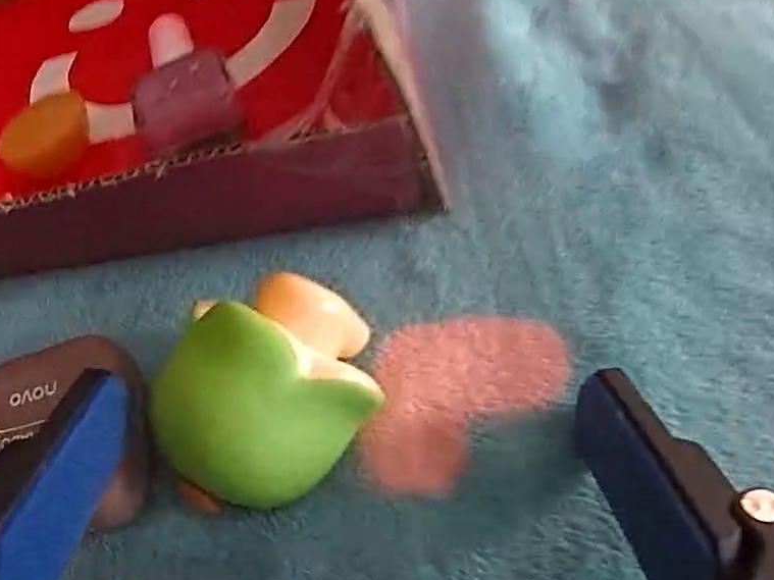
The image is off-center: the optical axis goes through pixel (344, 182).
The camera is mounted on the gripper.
quick one: x, y, z of the green toy from the camera in metres? axes x right, y down, z forward.
(-0.017, 0.035, 0.106)
